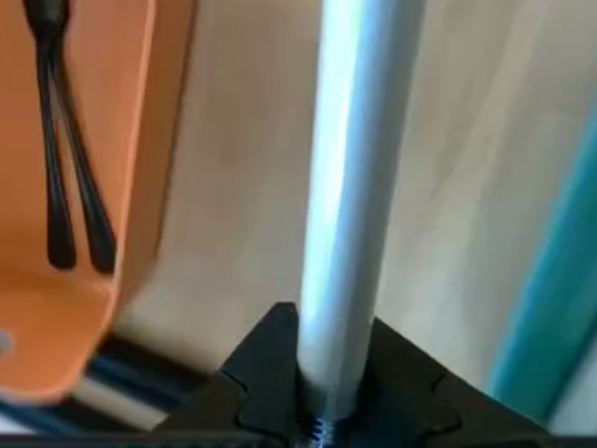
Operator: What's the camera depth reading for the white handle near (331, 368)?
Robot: 7.5 cm
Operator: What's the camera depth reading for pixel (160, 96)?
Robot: 20.6 cm
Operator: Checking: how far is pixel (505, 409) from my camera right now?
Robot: 6.5 cm
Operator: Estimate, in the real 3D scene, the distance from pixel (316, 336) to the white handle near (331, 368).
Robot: 0.5 cm
